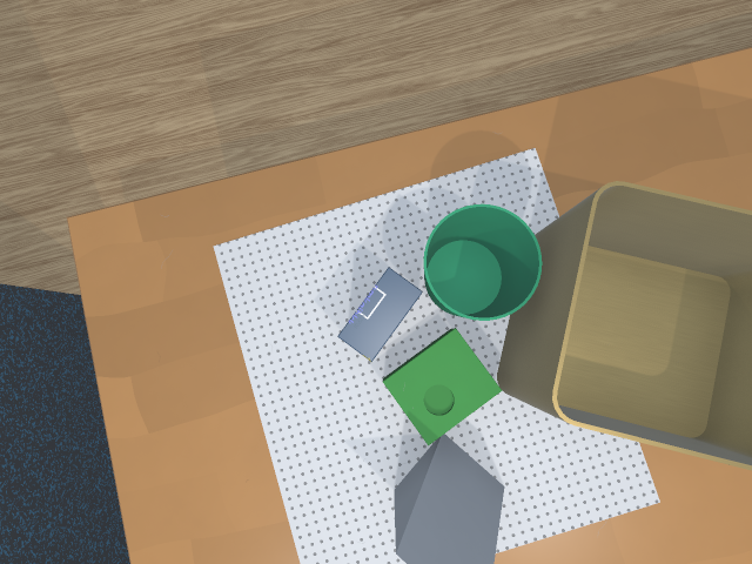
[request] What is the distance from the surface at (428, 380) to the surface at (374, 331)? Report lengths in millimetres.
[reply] Around 77 mm
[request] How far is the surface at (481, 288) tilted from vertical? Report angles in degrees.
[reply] Around 90°
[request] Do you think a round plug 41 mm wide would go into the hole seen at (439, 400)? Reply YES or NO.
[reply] NO
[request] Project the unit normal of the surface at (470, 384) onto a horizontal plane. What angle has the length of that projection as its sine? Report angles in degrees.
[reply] Around 0°
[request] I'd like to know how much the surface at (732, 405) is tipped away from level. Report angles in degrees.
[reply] Around 90°
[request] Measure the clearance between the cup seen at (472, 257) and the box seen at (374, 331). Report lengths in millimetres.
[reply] Around 5 mm
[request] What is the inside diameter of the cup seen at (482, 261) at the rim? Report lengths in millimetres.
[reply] Around 80 mm
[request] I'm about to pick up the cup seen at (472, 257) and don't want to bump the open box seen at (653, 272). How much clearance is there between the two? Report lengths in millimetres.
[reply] Around 6 mm
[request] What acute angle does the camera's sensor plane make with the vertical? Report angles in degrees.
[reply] Around 84°
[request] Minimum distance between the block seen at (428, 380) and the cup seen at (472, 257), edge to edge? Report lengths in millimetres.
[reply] Around 10 mm
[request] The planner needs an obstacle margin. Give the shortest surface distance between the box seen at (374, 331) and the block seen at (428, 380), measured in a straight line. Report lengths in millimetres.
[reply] Around 19 mm
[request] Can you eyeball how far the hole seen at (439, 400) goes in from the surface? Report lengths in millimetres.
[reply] Around 5 mm
